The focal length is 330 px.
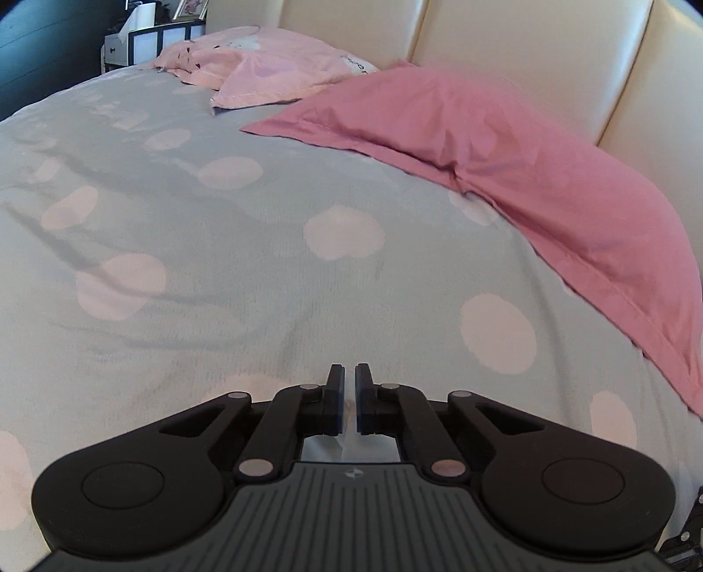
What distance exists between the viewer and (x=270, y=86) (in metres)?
0.49

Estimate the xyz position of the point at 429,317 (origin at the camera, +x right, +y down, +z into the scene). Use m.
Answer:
(0.053, 0.016, 0.230)

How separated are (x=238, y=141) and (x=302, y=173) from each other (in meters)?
0.12

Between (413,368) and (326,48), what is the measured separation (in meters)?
0.78

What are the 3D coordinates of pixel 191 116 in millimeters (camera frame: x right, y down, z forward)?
(-258, -282, 423)

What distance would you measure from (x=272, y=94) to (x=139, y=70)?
640 mm

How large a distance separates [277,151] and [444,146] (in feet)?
0.68

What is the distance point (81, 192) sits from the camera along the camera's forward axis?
0.25 meters

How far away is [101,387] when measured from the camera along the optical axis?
14.3 centimetres

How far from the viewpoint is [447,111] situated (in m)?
0.38

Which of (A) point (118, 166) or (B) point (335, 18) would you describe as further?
(B) point (335, 18)

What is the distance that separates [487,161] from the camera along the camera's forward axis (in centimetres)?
35.9

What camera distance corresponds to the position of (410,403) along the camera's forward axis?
0.10 meters

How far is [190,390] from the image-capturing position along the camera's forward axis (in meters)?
0.16

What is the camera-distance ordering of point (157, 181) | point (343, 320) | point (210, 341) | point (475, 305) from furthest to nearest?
1. point (157, 181)
2. point (475, 305)
3. point (343, 320)
4. point (210, 341)

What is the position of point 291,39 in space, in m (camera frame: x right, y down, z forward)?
(-0.164, -0.655, 0.655)

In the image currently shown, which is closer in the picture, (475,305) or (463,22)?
(475,305)

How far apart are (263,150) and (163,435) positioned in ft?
1.22

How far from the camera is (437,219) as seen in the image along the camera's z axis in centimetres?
32.1

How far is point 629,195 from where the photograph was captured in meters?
0.31

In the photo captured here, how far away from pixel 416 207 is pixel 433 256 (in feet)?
0.25

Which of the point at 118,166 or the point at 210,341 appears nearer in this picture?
the point at 210,341

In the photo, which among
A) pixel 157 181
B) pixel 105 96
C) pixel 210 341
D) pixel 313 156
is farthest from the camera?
pixel 105 96
